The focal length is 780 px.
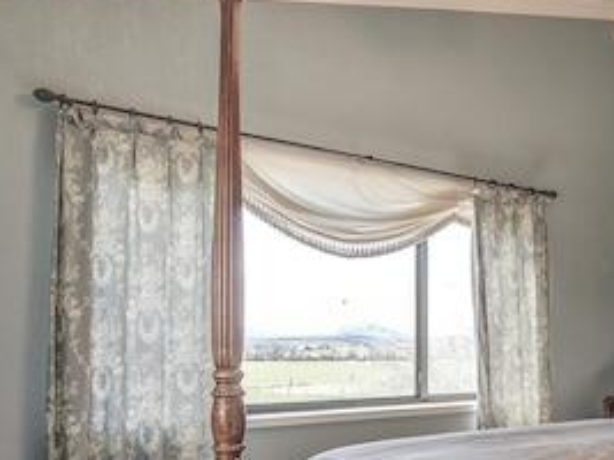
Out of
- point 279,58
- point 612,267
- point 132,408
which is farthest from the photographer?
point 612,267

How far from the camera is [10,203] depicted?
3073 mm

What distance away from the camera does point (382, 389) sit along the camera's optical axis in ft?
12.7

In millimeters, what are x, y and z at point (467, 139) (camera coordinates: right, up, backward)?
(852, 466, -4103)

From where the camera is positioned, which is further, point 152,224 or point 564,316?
point 564,316

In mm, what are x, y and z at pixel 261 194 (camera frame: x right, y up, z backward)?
(-190, 144, -3474)

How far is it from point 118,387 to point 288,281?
992 mm

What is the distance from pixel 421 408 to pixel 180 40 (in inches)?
79.5

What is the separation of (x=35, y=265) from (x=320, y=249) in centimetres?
122

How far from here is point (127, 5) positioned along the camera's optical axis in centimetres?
336

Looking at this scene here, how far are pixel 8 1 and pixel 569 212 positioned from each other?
2.93 m

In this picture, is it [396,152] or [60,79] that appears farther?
[396,152]

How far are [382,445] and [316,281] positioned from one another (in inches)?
76.3

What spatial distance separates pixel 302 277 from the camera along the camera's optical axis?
3.72 metres

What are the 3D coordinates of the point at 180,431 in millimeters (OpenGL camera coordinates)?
(-501, -811, -3103)

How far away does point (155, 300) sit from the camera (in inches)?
123

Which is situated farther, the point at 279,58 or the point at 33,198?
the point at 279,58

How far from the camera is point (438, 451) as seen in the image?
1719 mm

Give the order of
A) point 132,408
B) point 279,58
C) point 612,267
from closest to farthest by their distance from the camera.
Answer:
1. point 132,408
2. point 279,58
3. point 612,267

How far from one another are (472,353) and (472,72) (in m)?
1.48

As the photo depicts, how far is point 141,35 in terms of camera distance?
11.1 ft

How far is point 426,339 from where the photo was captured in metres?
3.97

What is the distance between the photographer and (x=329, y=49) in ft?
12.4
